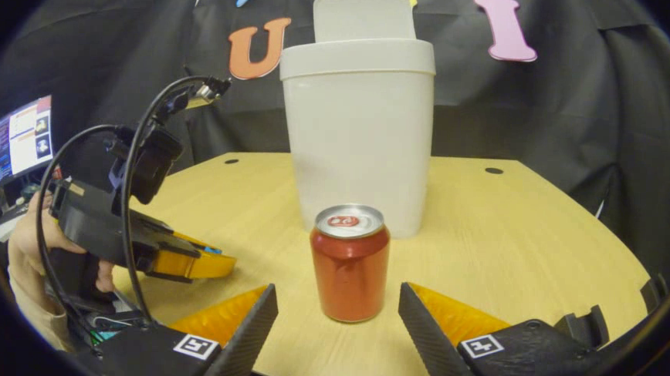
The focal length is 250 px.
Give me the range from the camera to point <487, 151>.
Close to 688 millimetres.
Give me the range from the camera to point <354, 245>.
Close to 168 millimetres.
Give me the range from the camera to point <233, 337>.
Close to 82 millimetres.
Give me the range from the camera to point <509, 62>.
Close to 522 millimetres.
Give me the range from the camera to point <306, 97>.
Close to 291 millimetres.
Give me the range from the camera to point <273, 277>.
Close to 281 millimetres.
